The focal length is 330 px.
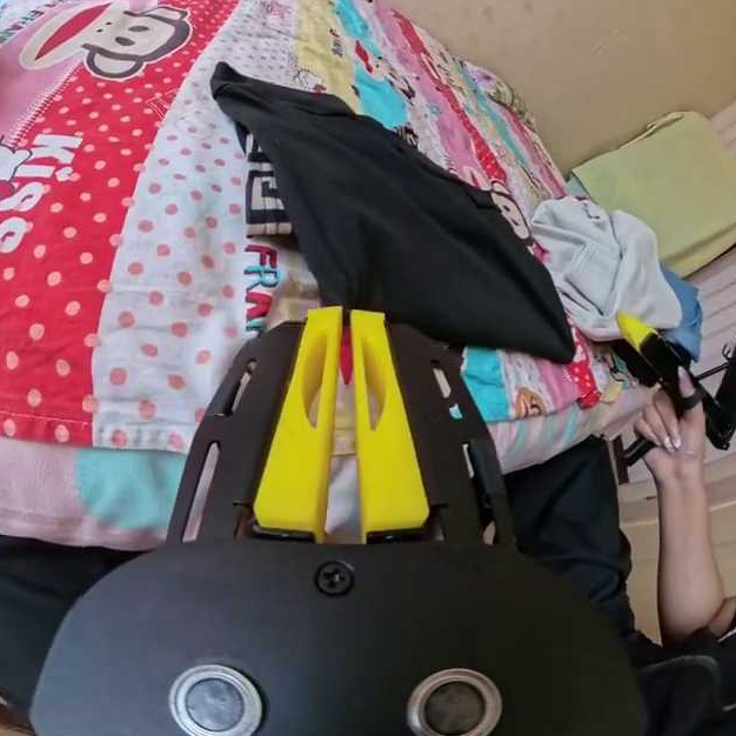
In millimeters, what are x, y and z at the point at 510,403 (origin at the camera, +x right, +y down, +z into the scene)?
(138, 37, 307)

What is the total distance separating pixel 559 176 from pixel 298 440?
1558 millimetres

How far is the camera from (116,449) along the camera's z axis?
0.412 ft

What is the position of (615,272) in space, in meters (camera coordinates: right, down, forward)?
(0.461, -0.159, 0.500)

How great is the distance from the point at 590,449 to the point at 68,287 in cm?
70.1

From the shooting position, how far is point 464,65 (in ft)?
3.245

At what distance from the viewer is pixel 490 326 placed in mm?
302

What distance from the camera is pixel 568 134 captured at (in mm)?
1400

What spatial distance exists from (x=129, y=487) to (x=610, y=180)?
2495mm

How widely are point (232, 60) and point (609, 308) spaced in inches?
25.87

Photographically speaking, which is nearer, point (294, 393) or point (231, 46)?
point (294, 393)

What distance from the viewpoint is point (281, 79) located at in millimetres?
278

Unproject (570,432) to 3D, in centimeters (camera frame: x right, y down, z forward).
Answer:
(30.0, 10.2, 44.3)

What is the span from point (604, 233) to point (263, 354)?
733mm

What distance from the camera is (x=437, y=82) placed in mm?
697

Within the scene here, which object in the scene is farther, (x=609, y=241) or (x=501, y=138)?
(x=501, y=138)

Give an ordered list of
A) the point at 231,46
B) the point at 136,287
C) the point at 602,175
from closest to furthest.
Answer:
the point at 136,287, the point at 231,46, the point at 602,175

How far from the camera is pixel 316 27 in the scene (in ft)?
1.224

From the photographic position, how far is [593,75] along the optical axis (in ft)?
3.339

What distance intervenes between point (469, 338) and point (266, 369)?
230 millimetres

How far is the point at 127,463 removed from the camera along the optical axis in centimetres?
12.9

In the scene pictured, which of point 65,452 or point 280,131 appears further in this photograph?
point 280,131

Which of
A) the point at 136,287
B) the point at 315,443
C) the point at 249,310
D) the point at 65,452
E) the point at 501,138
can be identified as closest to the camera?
the point at 315,443
